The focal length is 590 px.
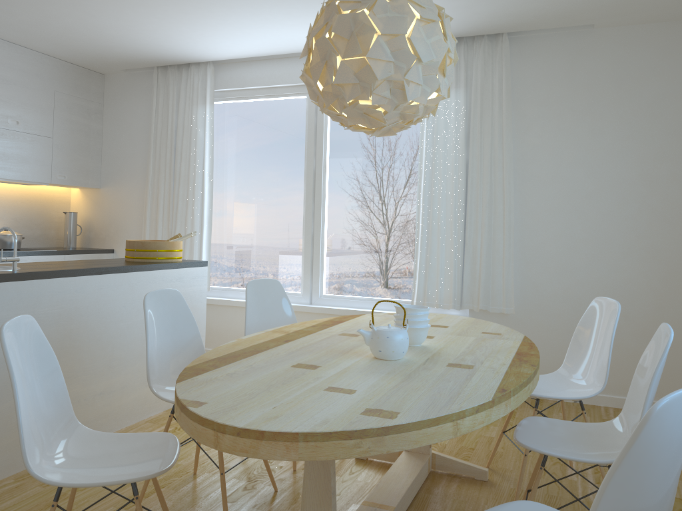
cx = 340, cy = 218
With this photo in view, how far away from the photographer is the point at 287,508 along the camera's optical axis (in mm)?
2508

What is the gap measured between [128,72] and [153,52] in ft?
2.69

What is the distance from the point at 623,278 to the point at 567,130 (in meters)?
1.13

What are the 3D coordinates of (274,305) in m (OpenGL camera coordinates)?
(-0.39, -0.51, -3.43)

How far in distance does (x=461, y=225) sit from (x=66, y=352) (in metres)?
2.81

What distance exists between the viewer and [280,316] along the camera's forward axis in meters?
3.44

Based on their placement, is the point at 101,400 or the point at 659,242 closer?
the point at 101,400

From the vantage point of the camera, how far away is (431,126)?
15.3 feet

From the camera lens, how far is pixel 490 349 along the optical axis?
7.77 ft

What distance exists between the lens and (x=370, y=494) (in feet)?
8.05

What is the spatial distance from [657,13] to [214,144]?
3731 mm

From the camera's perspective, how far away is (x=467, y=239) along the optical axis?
446 centimetres

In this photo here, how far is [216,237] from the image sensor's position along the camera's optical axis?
5.51 metres

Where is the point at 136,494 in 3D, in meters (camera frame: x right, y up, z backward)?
(-0.60, -0.81, -1.72)

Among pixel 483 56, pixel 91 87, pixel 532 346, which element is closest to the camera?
pixel 532 346

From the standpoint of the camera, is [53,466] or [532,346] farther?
[532,346]

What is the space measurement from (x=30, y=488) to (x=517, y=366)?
2192 mm

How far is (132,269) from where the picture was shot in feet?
11.5

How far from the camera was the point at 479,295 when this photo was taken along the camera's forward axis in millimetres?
4378

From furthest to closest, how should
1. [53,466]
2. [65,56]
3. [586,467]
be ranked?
[65,56] → [586,467] → [53,466]

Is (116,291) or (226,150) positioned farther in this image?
(226,150)

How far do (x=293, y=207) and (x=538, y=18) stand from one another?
248 centimetres

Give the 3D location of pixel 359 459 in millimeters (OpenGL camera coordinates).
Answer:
(99, -1257, -3071)
